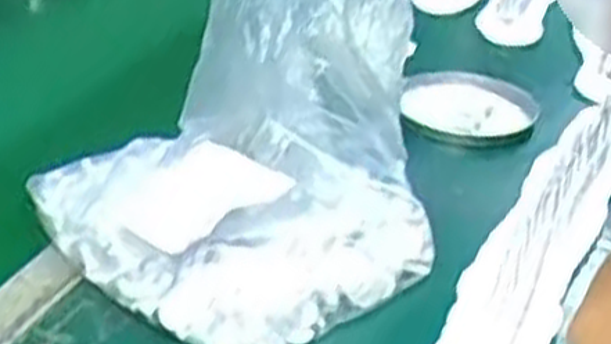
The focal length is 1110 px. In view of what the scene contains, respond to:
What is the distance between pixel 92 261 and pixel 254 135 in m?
0.151

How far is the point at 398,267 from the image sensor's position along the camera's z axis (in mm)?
745

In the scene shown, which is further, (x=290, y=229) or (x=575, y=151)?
(x=575, y=151)

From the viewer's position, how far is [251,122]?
0.790m

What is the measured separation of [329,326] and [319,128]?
14.8 centimetres

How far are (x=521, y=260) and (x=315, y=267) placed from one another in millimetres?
154

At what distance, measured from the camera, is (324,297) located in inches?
27.52

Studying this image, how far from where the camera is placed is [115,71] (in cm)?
160.9

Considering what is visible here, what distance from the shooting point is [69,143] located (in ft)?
5.563

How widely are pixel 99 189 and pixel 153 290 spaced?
0.094 metres

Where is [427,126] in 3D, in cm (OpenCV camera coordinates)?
(10.8, -4.0, 97.3)

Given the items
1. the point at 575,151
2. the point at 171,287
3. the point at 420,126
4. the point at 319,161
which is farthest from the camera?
the point at 420,126

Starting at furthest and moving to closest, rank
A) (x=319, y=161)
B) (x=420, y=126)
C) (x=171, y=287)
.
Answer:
1. (x=420, y=126)
2. (x=319, y=161)
3. (x=171, y=287)

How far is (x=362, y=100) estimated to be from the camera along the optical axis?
776mm

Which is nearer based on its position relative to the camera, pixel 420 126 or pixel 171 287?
pixel 171 287

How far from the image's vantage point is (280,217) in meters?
0.728

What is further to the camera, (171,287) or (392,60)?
(392,60)

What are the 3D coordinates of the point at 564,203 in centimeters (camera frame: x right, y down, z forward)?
(19.5, 2.4, 82.8)

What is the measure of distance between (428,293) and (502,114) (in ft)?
0.931

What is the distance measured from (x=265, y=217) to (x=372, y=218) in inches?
3.14

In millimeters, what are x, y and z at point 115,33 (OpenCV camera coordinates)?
(-272, -197, 1586)

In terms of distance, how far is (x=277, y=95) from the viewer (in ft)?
2.487

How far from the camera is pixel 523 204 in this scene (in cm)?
83.2
